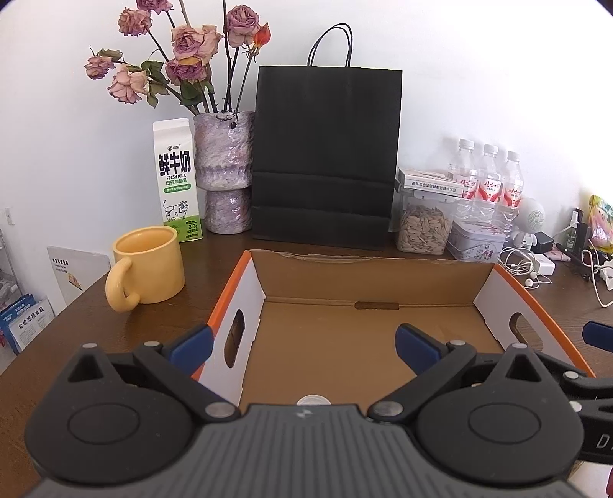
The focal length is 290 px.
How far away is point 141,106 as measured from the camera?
55.6cm

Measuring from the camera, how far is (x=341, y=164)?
0.468 meters

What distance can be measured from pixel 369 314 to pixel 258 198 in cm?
29.7

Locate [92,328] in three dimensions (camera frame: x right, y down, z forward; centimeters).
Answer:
(-26.6, 9.1, 27.7)

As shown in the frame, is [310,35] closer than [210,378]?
No

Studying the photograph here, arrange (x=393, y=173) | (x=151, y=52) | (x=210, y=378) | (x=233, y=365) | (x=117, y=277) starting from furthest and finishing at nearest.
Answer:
(x=151, y=52) > (x=393, y=173) > (x=117, y=277) > (x=233, y=365) > (x=210, y=378)

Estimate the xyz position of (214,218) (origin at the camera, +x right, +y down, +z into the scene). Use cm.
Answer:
(-17.9, -7.4, 54.7)

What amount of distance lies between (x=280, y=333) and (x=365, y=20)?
1.960ft

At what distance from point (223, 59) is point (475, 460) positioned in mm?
665

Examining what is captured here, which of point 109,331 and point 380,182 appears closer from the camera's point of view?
point 109,331

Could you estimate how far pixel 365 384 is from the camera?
0.803ft

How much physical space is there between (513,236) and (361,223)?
1.277 ft

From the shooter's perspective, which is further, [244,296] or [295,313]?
[295,313]

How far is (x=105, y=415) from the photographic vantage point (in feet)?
0.154

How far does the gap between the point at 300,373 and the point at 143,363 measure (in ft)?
0.659

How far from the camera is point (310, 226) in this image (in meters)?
0.519

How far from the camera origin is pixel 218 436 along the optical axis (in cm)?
4.9

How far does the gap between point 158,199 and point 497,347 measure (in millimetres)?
761

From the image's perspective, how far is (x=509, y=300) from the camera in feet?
0.915

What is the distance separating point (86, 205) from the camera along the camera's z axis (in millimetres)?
701

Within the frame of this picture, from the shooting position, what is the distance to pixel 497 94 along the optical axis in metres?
0.444

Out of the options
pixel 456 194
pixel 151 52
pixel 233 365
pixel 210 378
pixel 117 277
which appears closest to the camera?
pixel 210 378

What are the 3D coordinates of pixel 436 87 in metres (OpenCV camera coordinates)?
(0.271, -0.347, 0.468)
